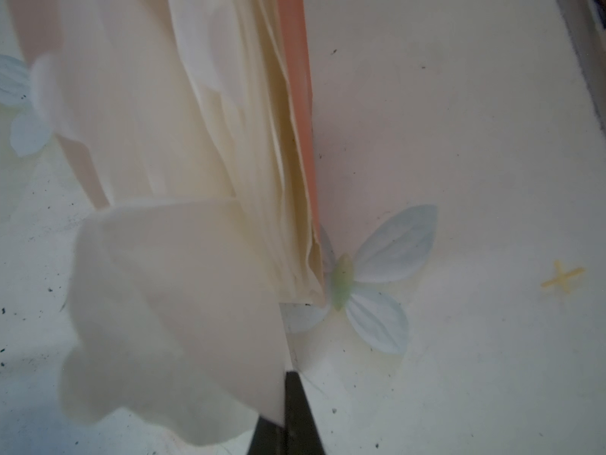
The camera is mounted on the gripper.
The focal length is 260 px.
For this image, determine the depth of the surface at (24, 147). (Unit: cm) Tell me briefly.
Around 17.5 centimetres.
For this image, determine the depth of the surface at (329, 114). (Unit: cm) Tell me briefly.
Around 17.1 centimetres.
For this image, determine the depth of the surface at (320, 386). (Unit: cm) Tell me briefly.
Around 15.3 centimetres.
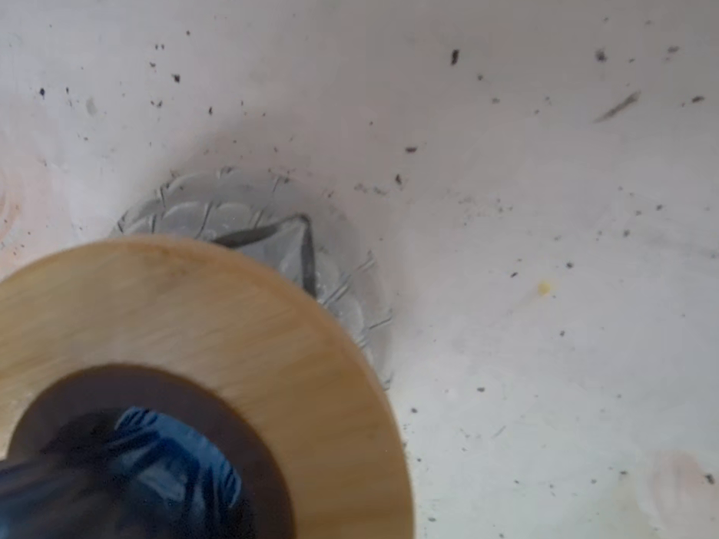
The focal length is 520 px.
For this image, determine the depth of the surface at (298, 267). (Unit: cm) Tell me briefly.
Around 19.2 centimetres.
For this image, determine the depth of the surface at (226, 375). (Unit: cm) Tell me briefly.
Around 8.1 centimetres.
For this image, determine the depth of the surface at (268, 93). (Unit: cm) Tell me briefly.
Around 18.3 centimetres.
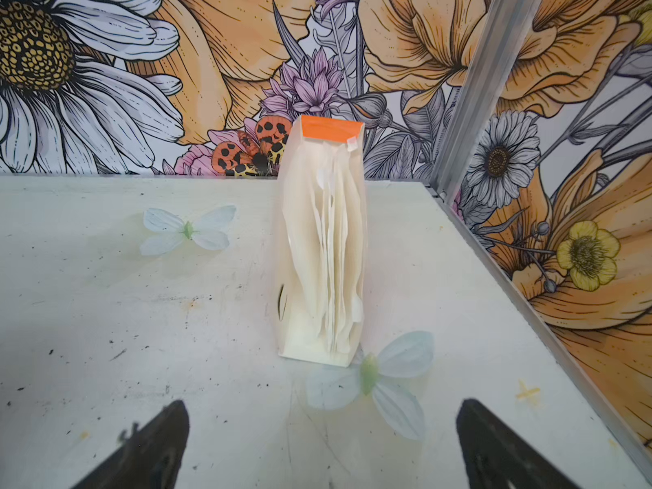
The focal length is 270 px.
For this image, determine the depth of the surface at (465, 238). (Unit: cm) Tell me briefly.
Around 35.2 centimetres.
For this image, determine the depth of the surface at (534, 198). (Unit: cm) Tell me briefly.
Around 34.1 centimetres.
For this image, determine the depth of the surface at (89, 227). (Unit: cm) Tell me briefly.
Around 30.0 centimetres.
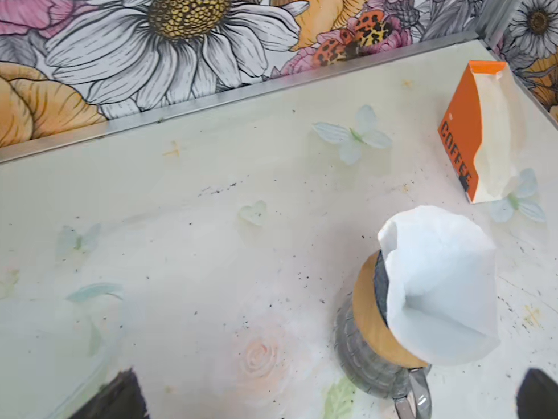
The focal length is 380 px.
For this image, determine the depth of the surface at (125, 365). (Unit: cm) Tell me briefly.
Around 41.8 centimetres.
For this image, determine the depth of the surface at (14, 132). (Unit: cm) Tell me briefly.
Around 54.3 centimetres.
For this image, determine the depth of the surface at (308, 245). (Unit: cm) Tell me briefly.
Around 47.6 centimetres.
